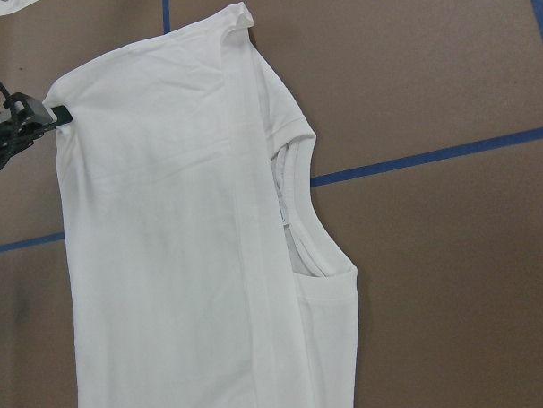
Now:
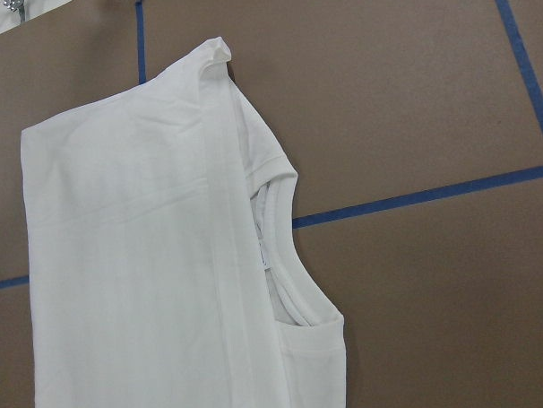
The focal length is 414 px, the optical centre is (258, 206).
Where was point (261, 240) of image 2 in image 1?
[280, 198]
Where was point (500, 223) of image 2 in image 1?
[512, 180]
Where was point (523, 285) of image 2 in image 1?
[531, 239]
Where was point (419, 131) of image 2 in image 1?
[436, 91]
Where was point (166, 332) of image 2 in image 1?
[191, 282]
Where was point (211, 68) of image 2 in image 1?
[234, 33]
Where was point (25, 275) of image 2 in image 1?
[58, 233]
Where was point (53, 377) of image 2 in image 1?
[88, 323]
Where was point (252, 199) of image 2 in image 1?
[272, 160]
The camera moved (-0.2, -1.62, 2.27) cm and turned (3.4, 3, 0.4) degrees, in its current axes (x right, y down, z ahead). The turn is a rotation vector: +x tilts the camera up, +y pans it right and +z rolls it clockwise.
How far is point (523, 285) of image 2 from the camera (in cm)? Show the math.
Match in image 1: (531, 239)
Lens distortion: small
Corrected for the turn = (531, 239) rotated by (-3.4, -3, -0.4) degrees = (503, 261)
Shift in y = 261 - 285 = -24 px
Pixels from centre = 261 - 206 = 55 px
Depth = (focal length · move down - pixels from centre · move ahead) / shift = (414 · (-1.62) - 55 · 2.27) / (-24) = (-670.68 - 124.85) / (-24) = -795.53 / (-24) = 33.1 cm
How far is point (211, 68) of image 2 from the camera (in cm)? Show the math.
Match in image 1: (234, 33)
Lens distortion: small
Corrected for the turn = (234, 33) rotated by (-3.4, -3, -0.4) degrees = (212, 61)
Shift in y = 61 - 68 = -7 px, too small to triangulate
Depth by eye ≈ 47.8 cm
